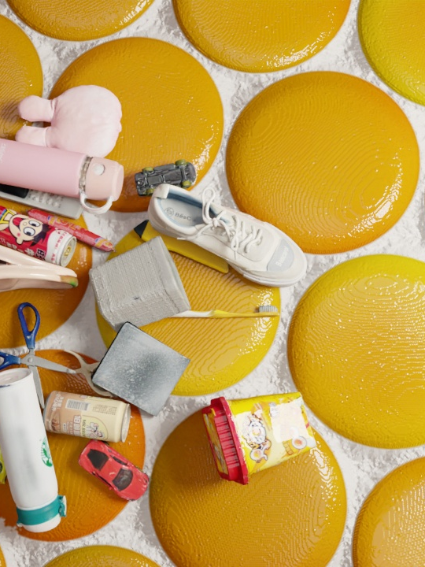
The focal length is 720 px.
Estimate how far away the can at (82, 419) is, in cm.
102.2
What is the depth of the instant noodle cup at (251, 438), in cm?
96.9
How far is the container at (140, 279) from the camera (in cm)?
101.5
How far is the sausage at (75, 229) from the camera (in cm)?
108.3
